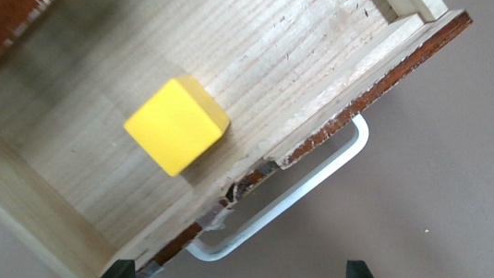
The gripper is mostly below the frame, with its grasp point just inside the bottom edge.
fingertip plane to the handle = 10.7 cm
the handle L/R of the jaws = right
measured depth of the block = 23.7 cm
